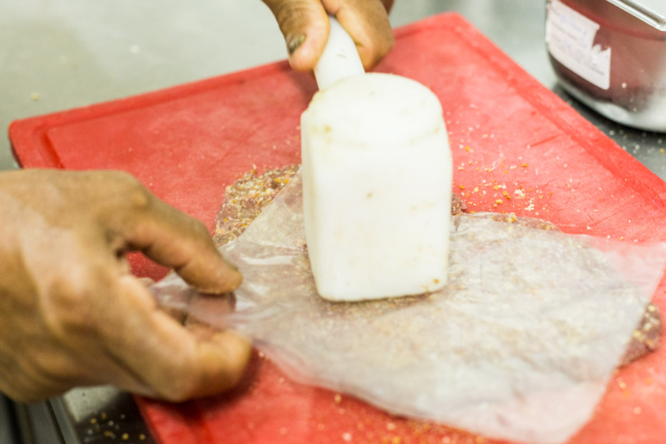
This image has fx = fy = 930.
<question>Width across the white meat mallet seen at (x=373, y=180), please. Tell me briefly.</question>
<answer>7.9 centimetres or so.</answer>
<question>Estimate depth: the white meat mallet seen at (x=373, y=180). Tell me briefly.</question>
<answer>48.5 centimetres or so.</answer>
